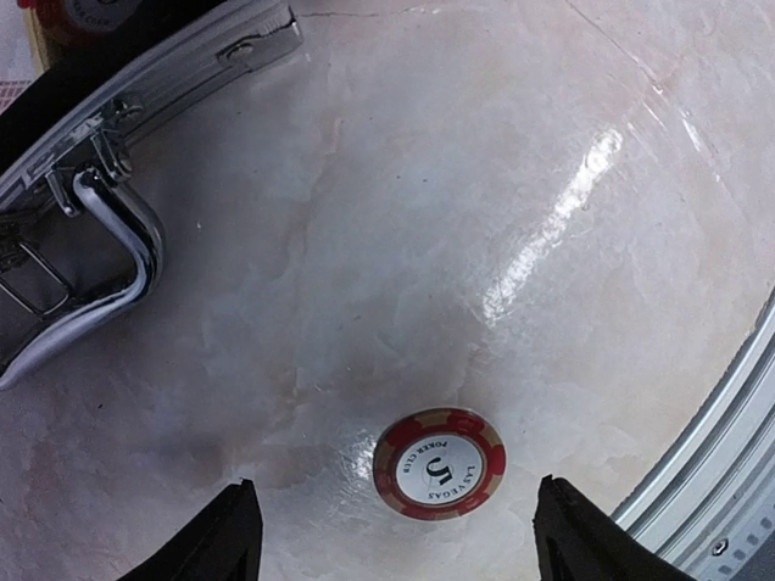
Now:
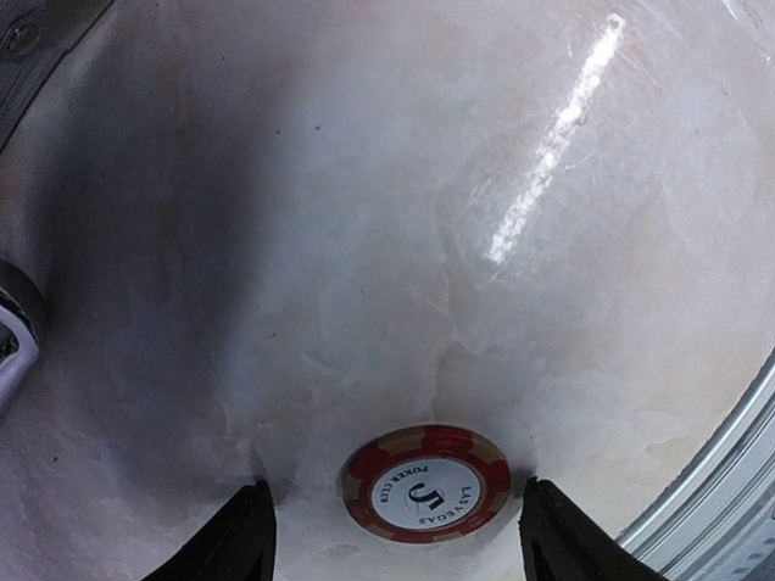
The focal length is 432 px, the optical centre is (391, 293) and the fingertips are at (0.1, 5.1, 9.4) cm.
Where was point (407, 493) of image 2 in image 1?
[426, 465]
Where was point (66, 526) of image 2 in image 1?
[75, 480]
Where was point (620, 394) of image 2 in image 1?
[591, 407]
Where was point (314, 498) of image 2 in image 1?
[347, 466]
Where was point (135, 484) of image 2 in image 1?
[180, 438]
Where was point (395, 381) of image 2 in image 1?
[437, 368]
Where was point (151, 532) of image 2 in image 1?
[173, 493]
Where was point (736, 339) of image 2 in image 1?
[680, 378]
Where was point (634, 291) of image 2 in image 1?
[606, 328]
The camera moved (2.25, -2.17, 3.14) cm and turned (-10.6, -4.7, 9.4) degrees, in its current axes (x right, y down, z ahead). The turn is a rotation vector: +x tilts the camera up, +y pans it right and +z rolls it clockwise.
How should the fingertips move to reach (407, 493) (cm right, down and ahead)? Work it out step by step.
Match in image 1: (426, 465)
Lens distortion: large, but it mostly cancels out here
Without the rotation = (426, 465) rotated by (10.6, 4.7, -9.4) degrees = (479, 369)
Shift in y = 369 - 493 = -124 px
Pixels from centre = 369 - 293 = 76 px
Depth = (focal length · move down - pixels from centre · move ahead) / shift = (432 · (-2.17) - 76 · 3.14) / (-124) = (-937.44 - 238.64) / (-124) = -1176.08 / (-124) = 9.5 cm
Right of the camera ≈ 0.4 cm
Down from the camera ≈ 4.8 cm
From the fingertips = (right, down, depth) - fingertips = (0.4, 4.8, 9.5) - (0.1, 5.1, 9.4) = (0.3, -0.3, 0.1) cm
Between the fingers? yes
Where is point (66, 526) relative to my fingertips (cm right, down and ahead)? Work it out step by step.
Match in image 1: (75, 480)
Lens distortion: too large to triangulate
Depth by eye ≈ 10.9 cm
Right of the camera ≈ -11.9 cm
Down from the camera ≈ 8.5 cm
From the fingertips = (right, down, depth) - fingertips = (-11.9, 8.5, 10.9) - (0.1, 5.1, 9.4) = (-12.0, 3.4, 1.5) cm
Between the fingers? no
